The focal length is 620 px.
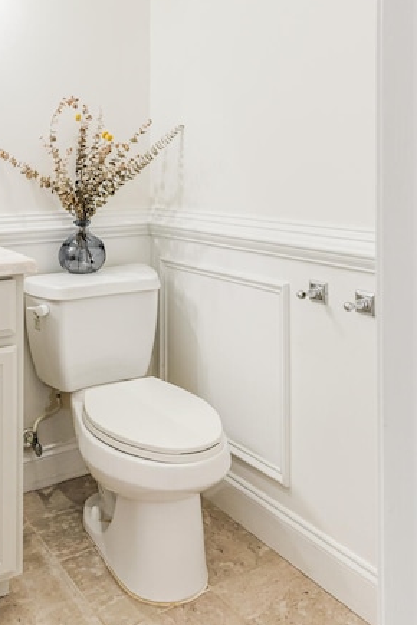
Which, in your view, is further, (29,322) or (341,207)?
(29,322)

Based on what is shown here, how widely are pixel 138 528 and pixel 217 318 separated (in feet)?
2.13

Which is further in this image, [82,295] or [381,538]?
[82,295]

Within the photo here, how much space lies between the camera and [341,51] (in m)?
1.53

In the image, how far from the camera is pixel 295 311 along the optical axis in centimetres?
180

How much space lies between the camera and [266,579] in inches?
74.0

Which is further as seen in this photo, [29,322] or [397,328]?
[29,322]

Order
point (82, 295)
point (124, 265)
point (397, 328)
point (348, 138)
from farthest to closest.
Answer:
point (124, 265) → point (82, 295) → point (348, 138) → point (397, 328)

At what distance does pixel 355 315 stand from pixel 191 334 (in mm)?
686

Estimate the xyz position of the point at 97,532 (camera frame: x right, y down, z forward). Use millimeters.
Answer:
(-331, 606, 1931)

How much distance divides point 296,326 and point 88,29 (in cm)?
121

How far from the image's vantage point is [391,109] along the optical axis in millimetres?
625

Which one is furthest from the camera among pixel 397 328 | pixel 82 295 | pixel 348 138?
pixel 82 295

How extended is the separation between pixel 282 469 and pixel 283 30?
1.22 meters

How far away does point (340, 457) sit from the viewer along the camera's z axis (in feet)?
5.76

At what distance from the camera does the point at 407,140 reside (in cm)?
61

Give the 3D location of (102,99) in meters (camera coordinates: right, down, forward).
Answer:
(-0.37, -0.75, 2.08)

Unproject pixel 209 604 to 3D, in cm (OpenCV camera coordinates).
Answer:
(-2, 70, 177)

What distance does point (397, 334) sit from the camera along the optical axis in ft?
2.19

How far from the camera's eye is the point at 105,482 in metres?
1.70

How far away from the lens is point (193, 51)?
6.49 ft

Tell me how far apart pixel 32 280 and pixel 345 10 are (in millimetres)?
1169

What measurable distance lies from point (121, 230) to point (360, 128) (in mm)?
986
